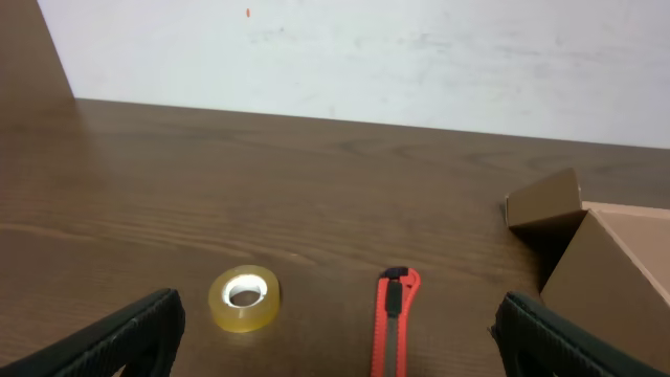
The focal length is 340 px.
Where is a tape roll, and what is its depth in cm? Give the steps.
Pixel: (247, 278)
Edge pixels: (208, 298), (278, 298)
Apparent span = 278 - 208 = 70 px
True span ≈ 5.6 cm
Depth = focal length × true span / apparent span = 340 × 5.6 / 70 = 27.2 cm
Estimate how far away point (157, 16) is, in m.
0.553
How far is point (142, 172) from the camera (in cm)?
45.2
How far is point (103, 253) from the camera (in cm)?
32.8
